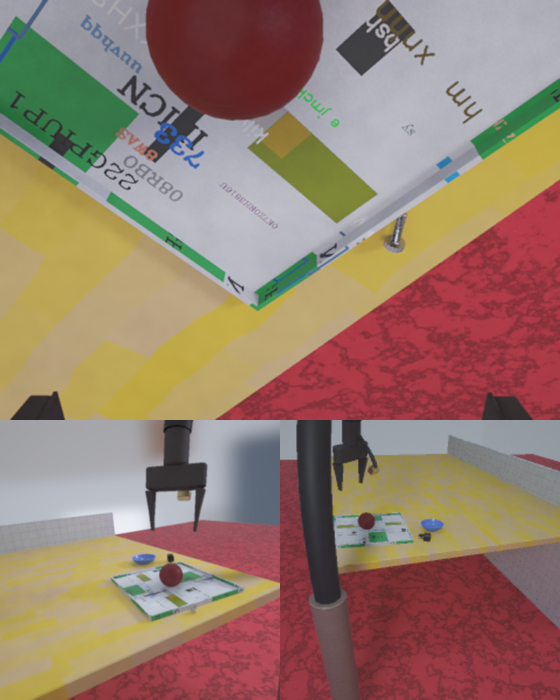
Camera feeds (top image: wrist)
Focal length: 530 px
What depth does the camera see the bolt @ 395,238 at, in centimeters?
29.3
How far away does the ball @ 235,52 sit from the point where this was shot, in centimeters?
17.1
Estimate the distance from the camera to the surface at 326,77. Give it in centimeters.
24.4
